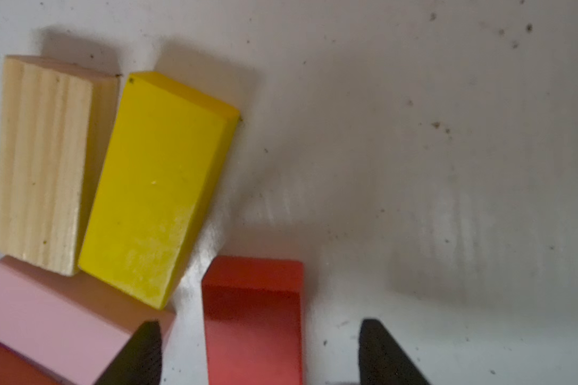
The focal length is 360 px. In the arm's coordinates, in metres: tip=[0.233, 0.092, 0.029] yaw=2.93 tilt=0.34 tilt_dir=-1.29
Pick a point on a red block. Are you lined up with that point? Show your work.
Red block: at (253, 357)
Where the gripper would land: (262, 316)
Offset right in the image ≈ -0.004 m
Offset up in the image ≈ -0.016 m
Image right, in the arm's axes = (cos(yaw), sin(yaw)) = (cos(2.93), sin(2.93)) = (-0.978, 0.210)
Image up, in the arm's axes = (-sin(yaw), cos(yaw)) = (-0.210, -0.978)
Move = offset right × image right + offset up × image up = -0.004 × (-0.978, 0.210) + (-0.016) × (-0.210, -0.978) = (0.007, 0.015) m
New position = tip + move = (0.233, 0.092) + (0.007, 0.015) = (0.240, 0.107) m
Distance to move = √(0.007² + 0.015²) = 0.017 m
Lined up (within 0.02 m)? 0.017 < 0.02, so yes
